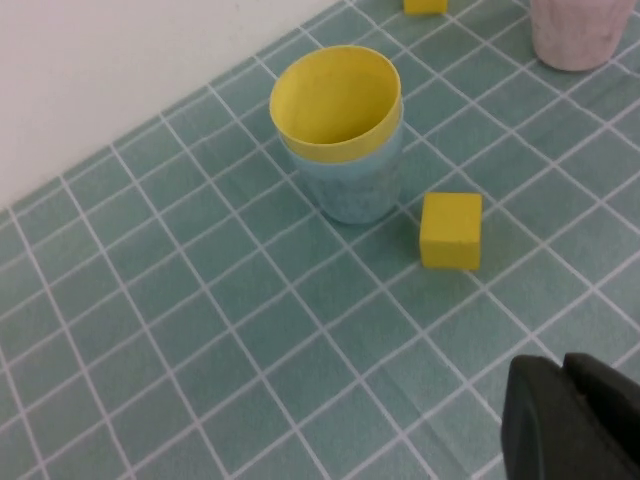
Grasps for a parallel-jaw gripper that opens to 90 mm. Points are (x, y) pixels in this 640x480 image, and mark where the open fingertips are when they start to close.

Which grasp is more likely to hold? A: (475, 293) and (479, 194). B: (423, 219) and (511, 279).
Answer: A

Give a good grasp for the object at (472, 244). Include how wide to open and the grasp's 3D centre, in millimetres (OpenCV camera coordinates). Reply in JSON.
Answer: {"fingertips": [[412, 293], [490, 191]], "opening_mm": 90, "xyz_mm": [84, -4, 391]}

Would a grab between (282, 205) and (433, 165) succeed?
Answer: No

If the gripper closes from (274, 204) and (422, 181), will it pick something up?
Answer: No

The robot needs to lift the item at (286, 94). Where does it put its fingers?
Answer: [[270, 145], [414, 105]]

